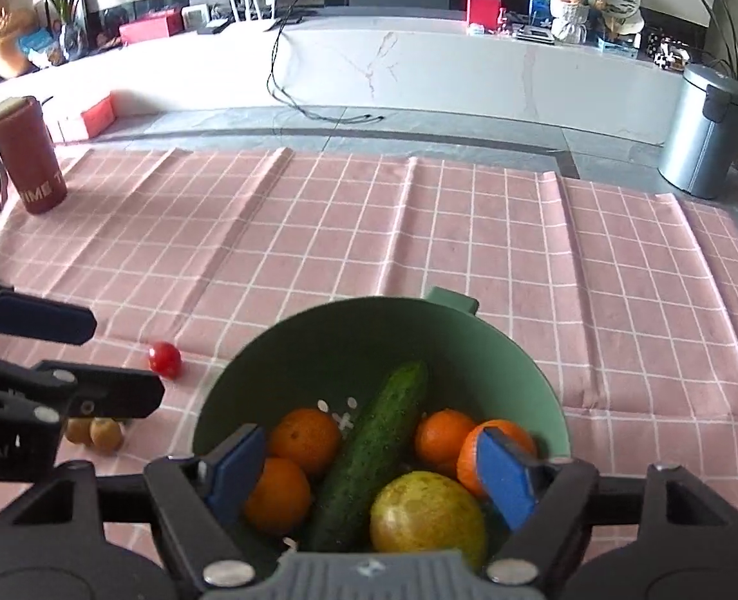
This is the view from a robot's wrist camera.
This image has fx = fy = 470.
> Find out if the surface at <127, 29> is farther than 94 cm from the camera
Yes.
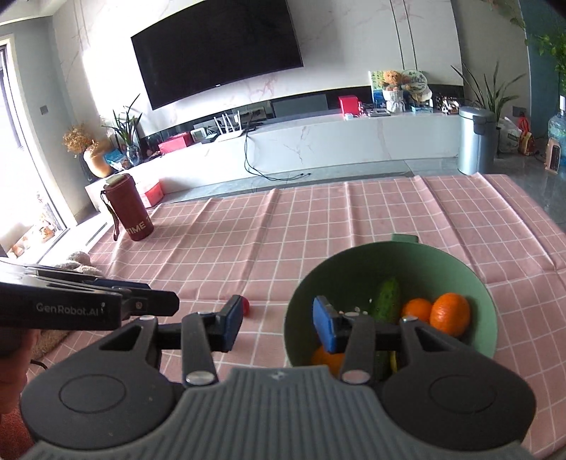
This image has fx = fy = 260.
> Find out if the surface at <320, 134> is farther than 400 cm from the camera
No.
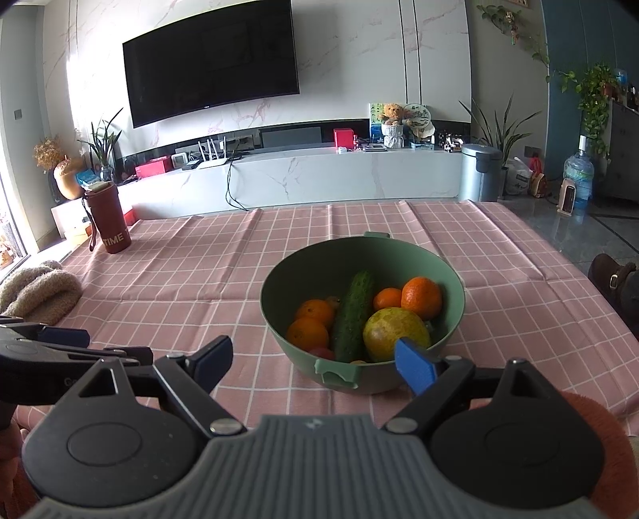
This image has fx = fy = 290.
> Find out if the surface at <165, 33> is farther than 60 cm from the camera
Yes.
